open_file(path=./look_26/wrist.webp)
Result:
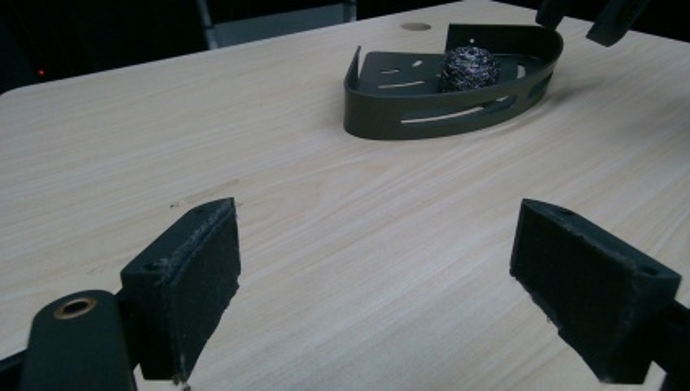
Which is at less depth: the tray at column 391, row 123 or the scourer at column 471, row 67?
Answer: the tray
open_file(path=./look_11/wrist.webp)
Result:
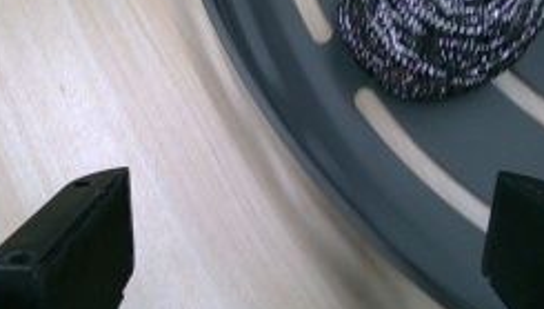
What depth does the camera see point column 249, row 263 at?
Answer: 17.0 cm
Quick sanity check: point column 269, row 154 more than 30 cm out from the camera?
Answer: no
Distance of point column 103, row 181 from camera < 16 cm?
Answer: yes
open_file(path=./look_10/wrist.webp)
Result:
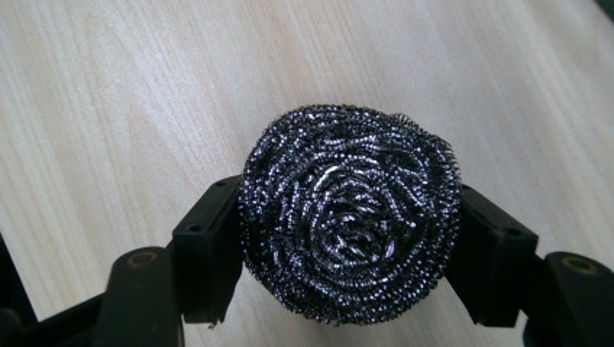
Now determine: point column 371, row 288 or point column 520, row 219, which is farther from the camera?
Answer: point column 520, row 219
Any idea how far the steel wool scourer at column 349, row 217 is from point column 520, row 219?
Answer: 8.5 cm
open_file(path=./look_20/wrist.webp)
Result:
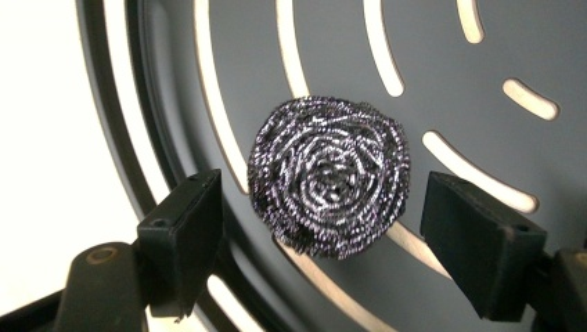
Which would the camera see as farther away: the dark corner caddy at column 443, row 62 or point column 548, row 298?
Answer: the dark corner caddy at column 443, row 62
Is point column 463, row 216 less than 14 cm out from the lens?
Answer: yes
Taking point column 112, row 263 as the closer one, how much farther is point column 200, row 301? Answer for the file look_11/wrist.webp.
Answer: 8.6 cm
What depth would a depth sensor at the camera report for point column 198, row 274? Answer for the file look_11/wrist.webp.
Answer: 17.1 cm
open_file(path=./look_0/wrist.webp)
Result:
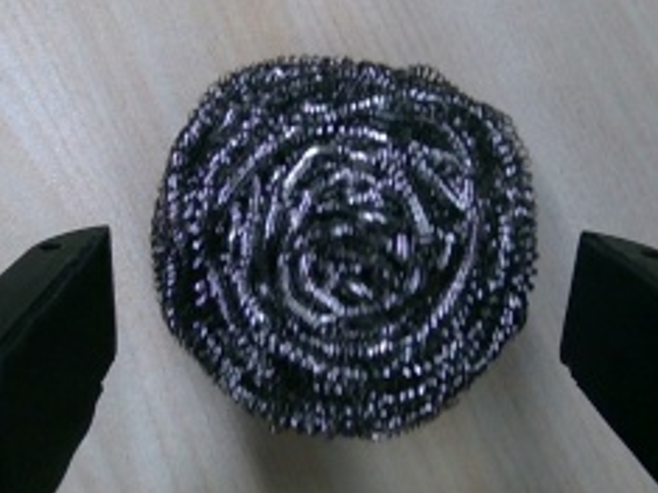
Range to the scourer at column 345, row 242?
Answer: 8.3 cm
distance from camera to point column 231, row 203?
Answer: 8.6 cm
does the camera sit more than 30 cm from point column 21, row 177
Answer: no
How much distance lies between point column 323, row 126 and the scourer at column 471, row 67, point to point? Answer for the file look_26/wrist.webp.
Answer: 15.6 cm
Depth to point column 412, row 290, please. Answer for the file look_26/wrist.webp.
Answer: 19.4 cm
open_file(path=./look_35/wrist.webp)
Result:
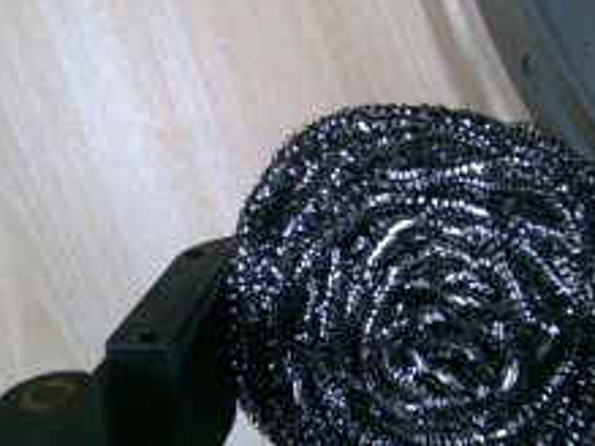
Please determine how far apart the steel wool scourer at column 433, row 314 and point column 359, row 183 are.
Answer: 1.8 cm
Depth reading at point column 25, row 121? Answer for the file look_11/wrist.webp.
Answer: 18.1 cm
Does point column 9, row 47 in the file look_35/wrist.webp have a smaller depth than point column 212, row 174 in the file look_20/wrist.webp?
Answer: no
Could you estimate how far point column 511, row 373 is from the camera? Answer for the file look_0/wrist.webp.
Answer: 12.4 cm
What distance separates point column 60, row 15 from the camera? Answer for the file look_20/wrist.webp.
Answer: 15.3 cm
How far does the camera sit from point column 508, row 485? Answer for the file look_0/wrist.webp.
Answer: 12.5 cm
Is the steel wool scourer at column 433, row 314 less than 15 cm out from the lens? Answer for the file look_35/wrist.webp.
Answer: yes
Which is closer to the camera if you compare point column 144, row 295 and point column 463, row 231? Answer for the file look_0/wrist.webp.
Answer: point column 463, row 231
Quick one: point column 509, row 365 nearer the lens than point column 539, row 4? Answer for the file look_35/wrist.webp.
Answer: yes
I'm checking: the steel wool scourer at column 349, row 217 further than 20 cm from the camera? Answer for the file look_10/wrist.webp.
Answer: no
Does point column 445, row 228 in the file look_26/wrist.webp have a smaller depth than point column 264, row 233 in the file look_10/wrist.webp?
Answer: no
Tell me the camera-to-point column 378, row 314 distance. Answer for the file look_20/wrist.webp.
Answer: 13.9 cm
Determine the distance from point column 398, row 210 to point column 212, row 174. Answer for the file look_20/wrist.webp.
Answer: 6.5 cm
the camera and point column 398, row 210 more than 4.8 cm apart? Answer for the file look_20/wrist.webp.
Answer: yes
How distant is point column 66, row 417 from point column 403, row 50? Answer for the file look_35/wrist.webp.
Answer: 14.5 cm
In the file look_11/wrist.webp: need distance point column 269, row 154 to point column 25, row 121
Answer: 9.4 cm
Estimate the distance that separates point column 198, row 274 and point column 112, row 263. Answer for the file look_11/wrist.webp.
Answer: 8.9 cm
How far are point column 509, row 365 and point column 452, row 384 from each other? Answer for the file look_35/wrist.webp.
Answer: 0.7 cm
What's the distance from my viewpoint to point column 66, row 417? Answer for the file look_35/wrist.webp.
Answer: 6.4 cm
